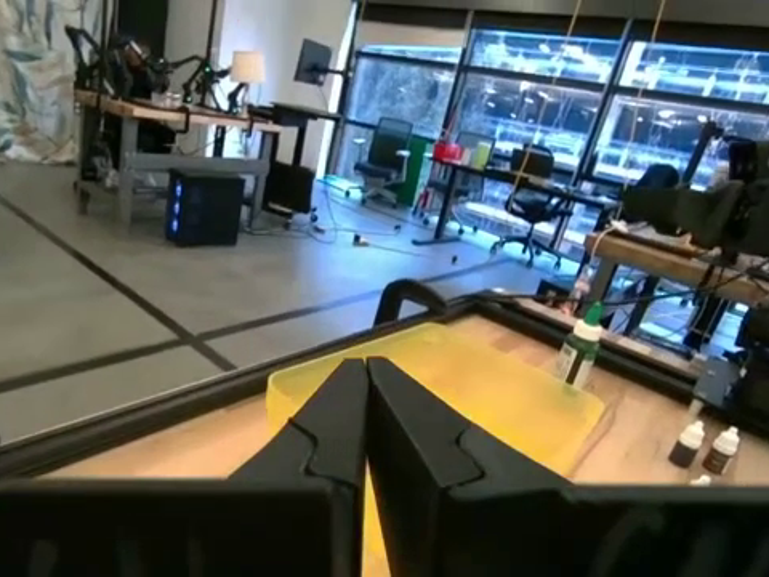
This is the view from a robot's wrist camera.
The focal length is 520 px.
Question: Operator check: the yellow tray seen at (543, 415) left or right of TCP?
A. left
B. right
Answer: B

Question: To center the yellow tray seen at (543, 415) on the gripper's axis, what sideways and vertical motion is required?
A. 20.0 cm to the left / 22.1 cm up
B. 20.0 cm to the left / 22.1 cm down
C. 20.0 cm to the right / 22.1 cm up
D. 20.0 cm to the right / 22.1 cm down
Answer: D

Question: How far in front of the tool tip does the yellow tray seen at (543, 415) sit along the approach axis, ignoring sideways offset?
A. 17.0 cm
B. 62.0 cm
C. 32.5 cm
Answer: C

